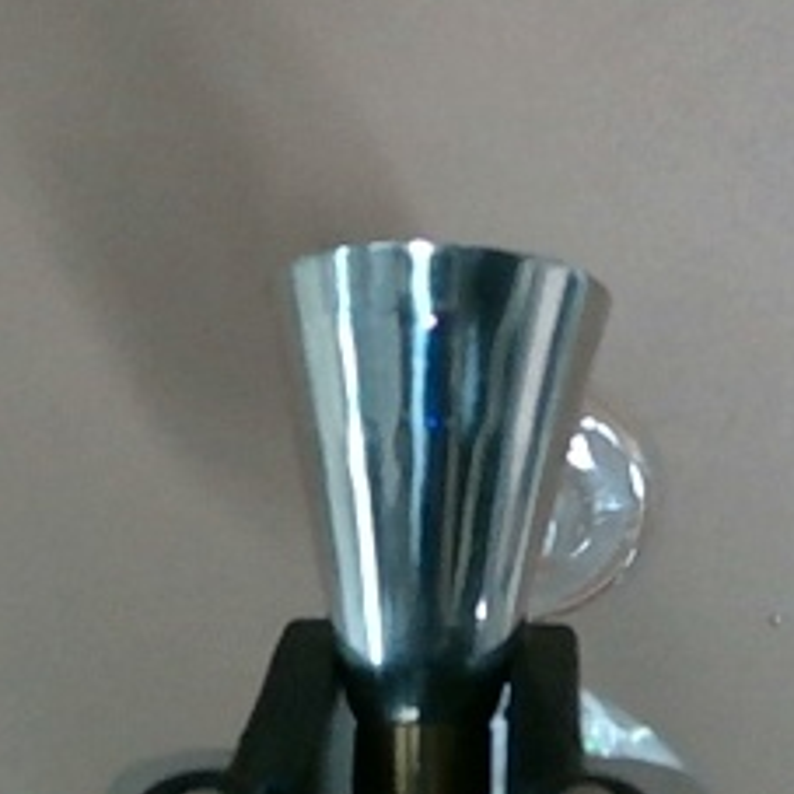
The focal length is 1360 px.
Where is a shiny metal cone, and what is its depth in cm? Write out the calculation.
Location: (442, 355)
Opposite edges: (447, 246), (447, 718)
Size in pixels = 718 - 246 = 472 px
Physical size ~ 5.1 cm
Distance from the camera = focal length * physical size / size in pixels = 1360 * 5.1 / 472 = 14.7 cm
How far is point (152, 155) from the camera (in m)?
0.31
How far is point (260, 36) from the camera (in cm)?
30.5
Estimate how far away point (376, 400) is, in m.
0.15
